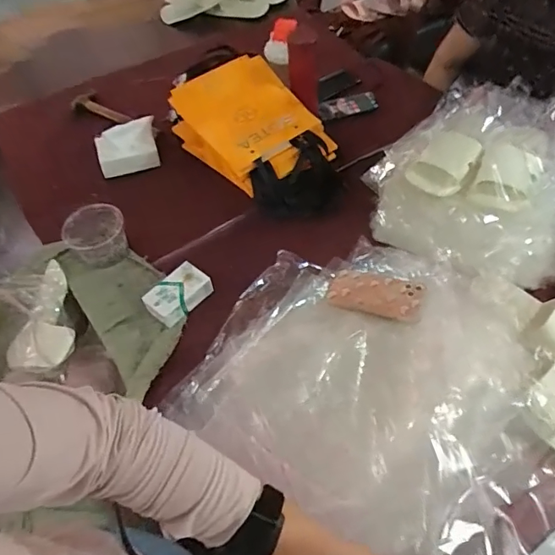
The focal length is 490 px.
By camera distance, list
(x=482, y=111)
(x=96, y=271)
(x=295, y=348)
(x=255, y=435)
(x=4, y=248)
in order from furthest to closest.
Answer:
(x=4, y=248)
(x=482, y=111)
(x=96, y=271)
(x=295, y=348)
(x=255, y=435)

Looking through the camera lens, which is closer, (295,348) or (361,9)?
(295,348)

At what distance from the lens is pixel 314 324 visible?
0.800 metres

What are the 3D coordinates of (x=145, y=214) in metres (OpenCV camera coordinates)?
(-0.281, -0.134, 1.035)

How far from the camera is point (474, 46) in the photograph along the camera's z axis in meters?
1.091

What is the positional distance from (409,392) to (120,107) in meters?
1.085

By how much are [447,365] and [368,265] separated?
0.242 m

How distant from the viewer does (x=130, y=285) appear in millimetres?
898

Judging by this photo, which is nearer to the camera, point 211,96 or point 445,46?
point 211,96

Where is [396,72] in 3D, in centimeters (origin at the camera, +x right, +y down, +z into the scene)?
(30.3, -52.3, 124.0)

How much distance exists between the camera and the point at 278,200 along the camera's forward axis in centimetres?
95.4

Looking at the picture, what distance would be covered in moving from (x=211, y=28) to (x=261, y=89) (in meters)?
0.553

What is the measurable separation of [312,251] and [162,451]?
1.858 feet

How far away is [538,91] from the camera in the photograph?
101.4cm

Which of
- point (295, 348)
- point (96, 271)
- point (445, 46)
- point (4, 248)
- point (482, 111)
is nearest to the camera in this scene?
point (295, 348)

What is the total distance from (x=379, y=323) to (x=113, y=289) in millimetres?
482

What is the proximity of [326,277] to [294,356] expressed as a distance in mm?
179

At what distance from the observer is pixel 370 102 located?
3.821 ft

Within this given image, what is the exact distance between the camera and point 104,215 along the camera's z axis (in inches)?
35.95

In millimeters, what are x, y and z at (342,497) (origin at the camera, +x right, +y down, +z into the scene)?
(82, 281, 620)

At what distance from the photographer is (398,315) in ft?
2.576

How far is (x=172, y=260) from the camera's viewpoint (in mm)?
906

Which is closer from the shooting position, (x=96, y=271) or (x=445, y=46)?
(x=96, y=271)
